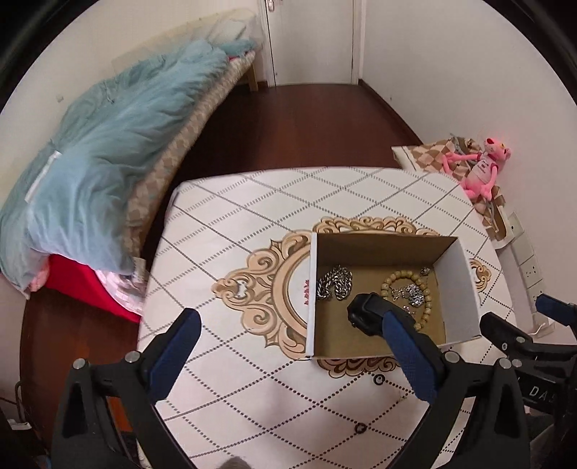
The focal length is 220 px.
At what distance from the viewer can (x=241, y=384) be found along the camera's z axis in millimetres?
207

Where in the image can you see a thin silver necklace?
(413, 294)

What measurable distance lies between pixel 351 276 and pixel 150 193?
458 mm

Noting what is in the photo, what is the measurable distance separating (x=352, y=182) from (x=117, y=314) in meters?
0.65

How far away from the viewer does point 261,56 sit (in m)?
1.53

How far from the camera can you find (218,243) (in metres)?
0.31

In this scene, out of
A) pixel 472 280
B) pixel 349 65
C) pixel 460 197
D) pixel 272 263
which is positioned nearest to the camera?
pixel 472 280

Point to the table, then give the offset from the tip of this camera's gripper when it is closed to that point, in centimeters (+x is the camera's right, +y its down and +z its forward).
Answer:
(234, 224), offset (-8.3, -6.6, 19.3)

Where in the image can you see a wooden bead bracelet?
[427,310]

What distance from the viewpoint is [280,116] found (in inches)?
55.23

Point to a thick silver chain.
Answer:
(334,283)

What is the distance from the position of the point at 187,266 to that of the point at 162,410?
20.6cm

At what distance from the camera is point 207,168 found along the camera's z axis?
3.666ft

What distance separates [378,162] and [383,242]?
40.40 inches

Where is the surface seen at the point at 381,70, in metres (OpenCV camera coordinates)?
(0.738, -1.420, 1.273)

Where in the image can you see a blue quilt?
(108, 144)

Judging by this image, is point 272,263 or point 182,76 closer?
point 272,263

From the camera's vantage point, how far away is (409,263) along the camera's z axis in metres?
0.26

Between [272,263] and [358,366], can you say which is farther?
[272,263]

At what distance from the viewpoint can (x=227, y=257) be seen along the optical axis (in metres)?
0.29

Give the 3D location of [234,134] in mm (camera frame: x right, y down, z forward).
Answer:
(-369, -735, 1302)

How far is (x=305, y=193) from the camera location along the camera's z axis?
346 millimetres

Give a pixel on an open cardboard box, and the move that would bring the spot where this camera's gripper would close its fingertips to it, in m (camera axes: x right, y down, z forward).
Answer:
(465,274), offset (0.195, -0.002, 0.057)
